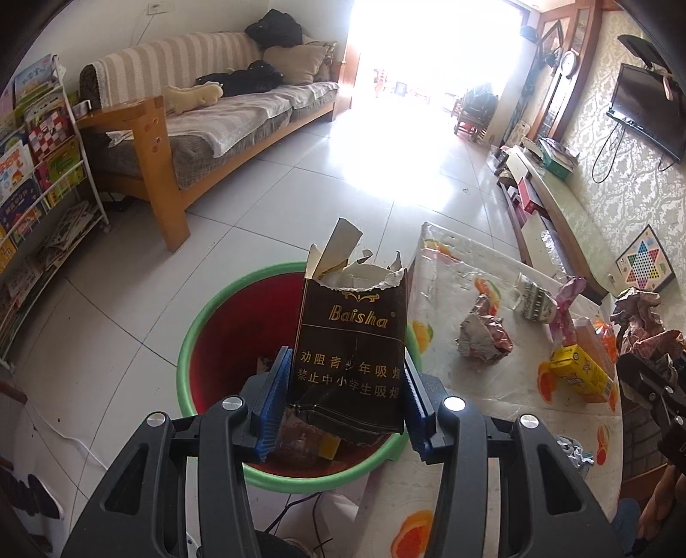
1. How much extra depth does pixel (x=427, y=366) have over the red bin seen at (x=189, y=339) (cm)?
6
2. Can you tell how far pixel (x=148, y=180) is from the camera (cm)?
61
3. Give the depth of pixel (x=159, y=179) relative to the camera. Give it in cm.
65
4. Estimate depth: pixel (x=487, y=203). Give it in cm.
156
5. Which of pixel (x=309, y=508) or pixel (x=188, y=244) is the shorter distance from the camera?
pixel (x=309, y=508)
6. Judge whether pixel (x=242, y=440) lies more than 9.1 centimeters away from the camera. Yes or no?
no
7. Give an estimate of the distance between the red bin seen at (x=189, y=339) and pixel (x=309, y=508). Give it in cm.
55
